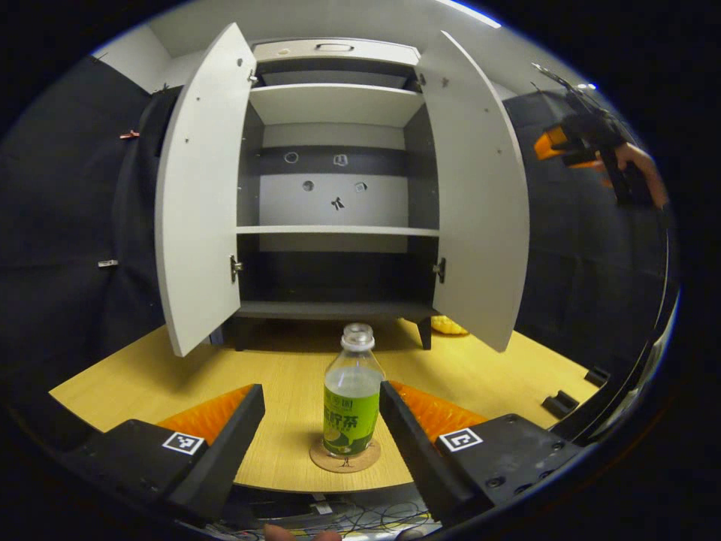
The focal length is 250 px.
Find the depth of the table @ (140, 376). I need it in m.
0.299 metres
Along the viewing direction, how far away is the cabinet @ (335, 195)? I need it in m.
0.731 metres
Point (408, 304) is how far from the camera? I need it in m.
0.580 metres
What's the camera-distance offset of point (430, 291) beyond point (230, 180)? I need it in m.
0.166 metres
Of point (399, 231) and point (463, 150), which lies nearer to the camera?
point (463, 150)
Could you estimate how far point (321, 394) is from the camera? I need it in m.
0.390 metres
In this picture, how far from the camera is point (155, 361)? I need it in m.
0.372 metres
